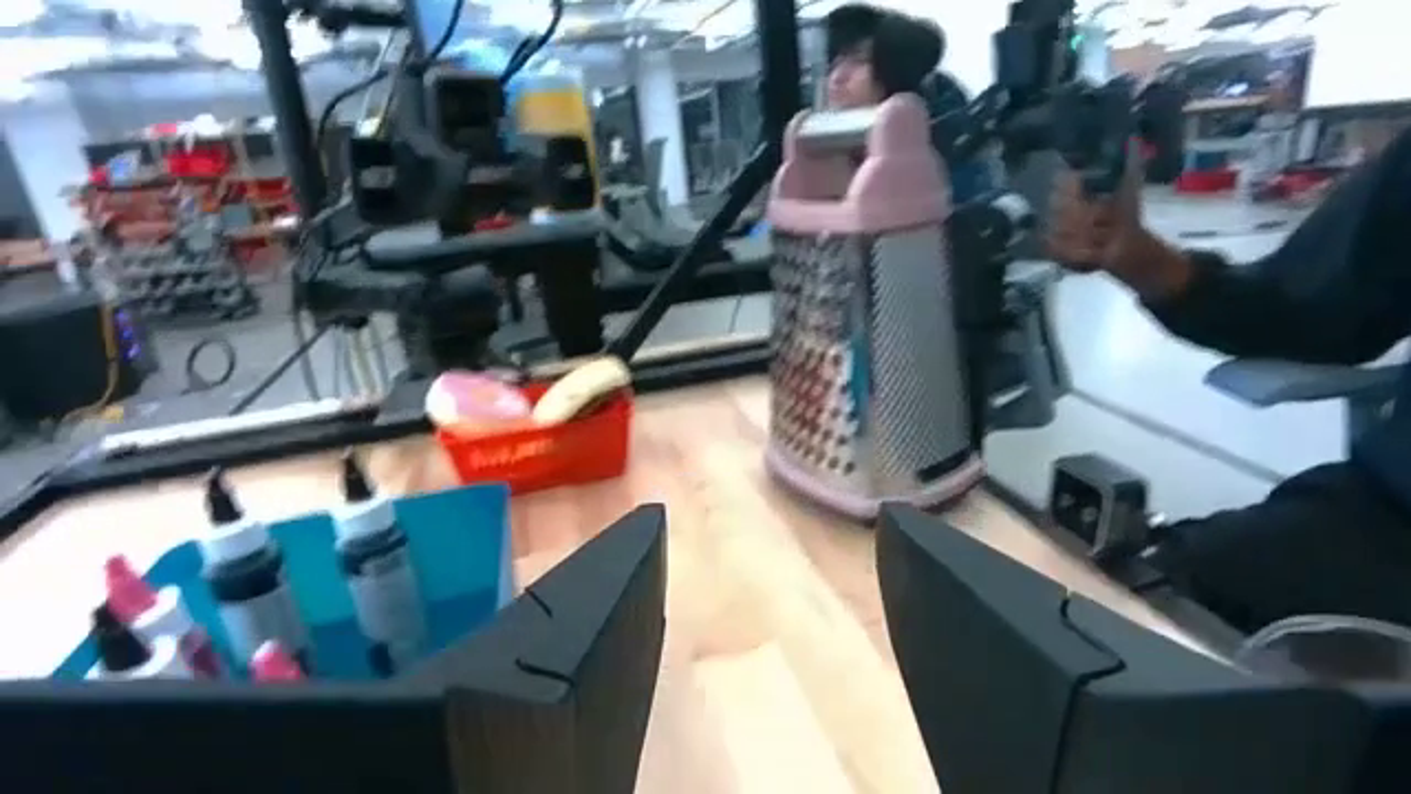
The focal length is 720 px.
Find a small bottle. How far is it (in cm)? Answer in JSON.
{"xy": [148, 607], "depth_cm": 26.8}
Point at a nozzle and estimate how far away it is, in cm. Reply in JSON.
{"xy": [356, 477], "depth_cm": 34.7}
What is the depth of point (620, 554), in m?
0.085
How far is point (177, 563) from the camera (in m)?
0.361
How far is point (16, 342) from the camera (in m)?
3.316
